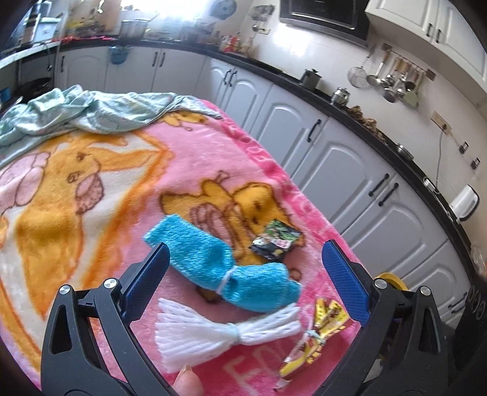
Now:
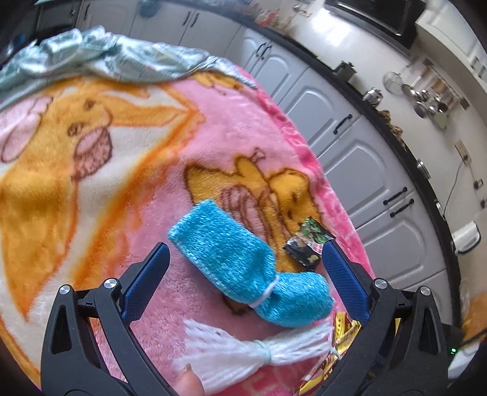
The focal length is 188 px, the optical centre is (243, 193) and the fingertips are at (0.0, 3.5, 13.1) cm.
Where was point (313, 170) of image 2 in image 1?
[278, 179]
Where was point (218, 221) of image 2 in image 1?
[180, 228]
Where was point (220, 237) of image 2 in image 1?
[182, 238]
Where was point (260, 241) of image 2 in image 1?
[217, 240]
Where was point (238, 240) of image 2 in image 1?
[196, 239]
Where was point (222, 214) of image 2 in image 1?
[183, 223]
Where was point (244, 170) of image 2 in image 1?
[210, 191]
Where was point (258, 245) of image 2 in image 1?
[215, 242]
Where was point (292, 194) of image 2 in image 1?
[255, 202]
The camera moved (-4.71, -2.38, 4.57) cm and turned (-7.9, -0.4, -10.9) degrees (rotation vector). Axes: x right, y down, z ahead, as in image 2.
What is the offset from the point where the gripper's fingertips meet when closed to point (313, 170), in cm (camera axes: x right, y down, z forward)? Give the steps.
Match in image 1: (278, 179)
Lens distortion: too large to triangulate
Depth by eye ≈ 33.1 cm
Right of the camera ≈ 13.0 cm
Down from the camera ≈ -4.4 cm
From the fingertips = (right, down, depth) - fingertips = (13.0, -4.4, 33.1) - (0.0, 3.5, 13.1) = (13.0, -7.9, 20.0) cm
Would the fingertips close on that exact spot? no
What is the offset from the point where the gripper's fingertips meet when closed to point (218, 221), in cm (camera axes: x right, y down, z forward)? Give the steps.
Match in image 1: (180, 228)
Lens distortion: too large to triangulate
Depth by eye ≈ 13.8 cm
Right of the camera = (x - centre x) × depth / focal length = (218 - 243) × 13.8 / 188 = -1.8 cm
Down from the camera = (y - centre y) × depth / focal length = (221 - 193) × 13.8 / 188 = 2.1 cm
From the fingertips = (right, down, depth) - fingertips = (-1.8, 2.1, 13.8) - (0.0, 3.5, 13.1) = (-1.8, -1.4, 0.7) cm
Would the fingertips close on that exact spot? maybe
